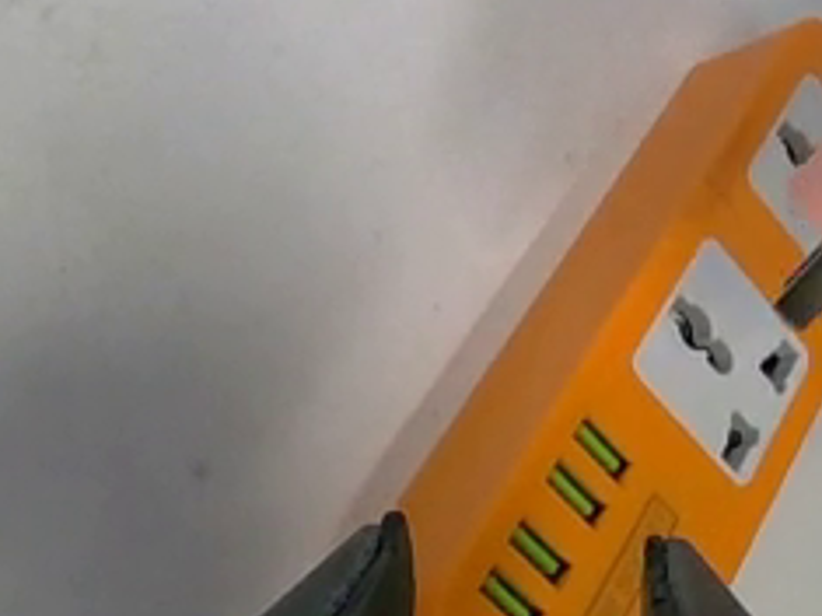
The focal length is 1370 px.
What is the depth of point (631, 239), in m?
0.252
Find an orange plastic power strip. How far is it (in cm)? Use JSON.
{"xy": [564, 460], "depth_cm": 22.3}
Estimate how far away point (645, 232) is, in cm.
25.0
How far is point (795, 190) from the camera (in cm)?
19.4
